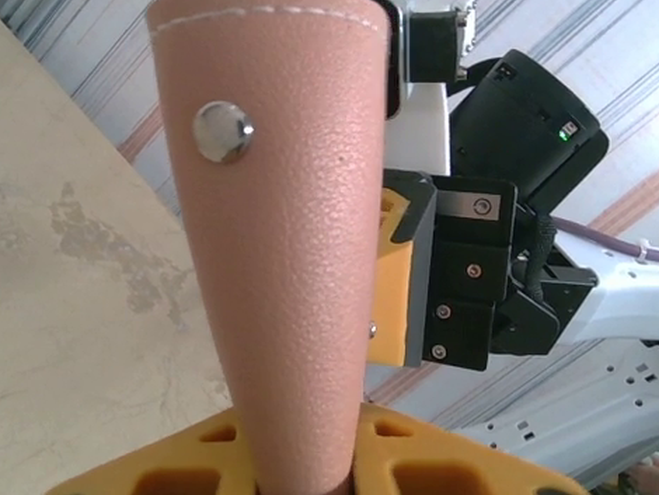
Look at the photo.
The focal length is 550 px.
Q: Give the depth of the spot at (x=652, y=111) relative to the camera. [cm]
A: 69.1 centimetres
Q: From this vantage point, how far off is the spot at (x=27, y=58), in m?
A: 0.700 metres
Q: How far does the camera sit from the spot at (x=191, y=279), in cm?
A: 65.4 centimetres
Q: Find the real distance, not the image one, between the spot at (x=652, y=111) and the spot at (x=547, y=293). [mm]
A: 515 millimetres
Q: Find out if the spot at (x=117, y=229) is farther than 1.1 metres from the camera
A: nope
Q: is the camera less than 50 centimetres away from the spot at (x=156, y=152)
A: nope
